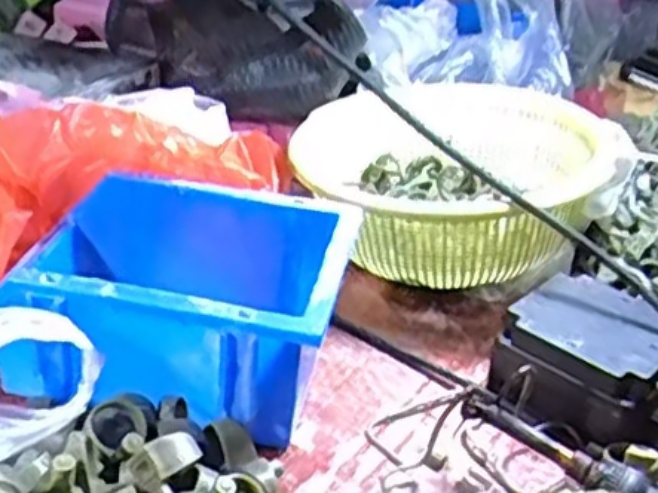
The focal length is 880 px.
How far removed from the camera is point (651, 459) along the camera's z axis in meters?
0.400

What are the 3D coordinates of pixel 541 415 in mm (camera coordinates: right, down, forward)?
(109, 87, 454)

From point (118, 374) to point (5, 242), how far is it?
11.2 cm

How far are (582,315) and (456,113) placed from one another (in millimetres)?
240

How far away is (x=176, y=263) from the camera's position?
0.509 m

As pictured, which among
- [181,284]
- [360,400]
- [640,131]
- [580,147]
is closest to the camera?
[360,400]

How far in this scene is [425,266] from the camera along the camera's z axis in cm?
51.8

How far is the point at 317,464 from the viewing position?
418mm

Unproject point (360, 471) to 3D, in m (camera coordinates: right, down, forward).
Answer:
(0.015, 0.106, 0.414)

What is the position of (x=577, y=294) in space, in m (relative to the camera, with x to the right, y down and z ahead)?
(0.133, 0.026, 0.475)

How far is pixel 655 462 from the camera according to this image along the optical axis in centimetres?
40.0

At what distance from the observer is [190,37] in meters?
0.722

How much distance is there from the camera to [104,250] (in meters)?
0.504

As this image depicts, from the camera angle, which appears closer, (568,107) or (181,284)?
(181,284)

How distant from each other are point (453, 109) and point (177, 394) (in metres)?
0.341

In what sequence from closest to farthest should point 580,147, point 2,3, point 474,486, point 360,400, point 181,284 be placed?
point 474,486 < point 360,400 < point 181,284 < point 580,147 < point 2,3

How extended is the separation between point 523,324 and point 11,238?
0.892ft

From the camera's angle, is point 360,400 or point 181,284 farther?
point 181,284

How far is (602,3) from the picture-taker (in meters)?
0.848

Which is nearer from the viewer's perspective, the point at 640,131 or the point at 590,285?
the point at 590,285

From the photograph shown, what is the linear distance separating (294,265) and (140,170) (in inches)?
3.93

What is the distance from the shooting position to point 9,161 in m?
0.483

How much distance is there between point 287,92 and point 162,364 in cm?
26.2
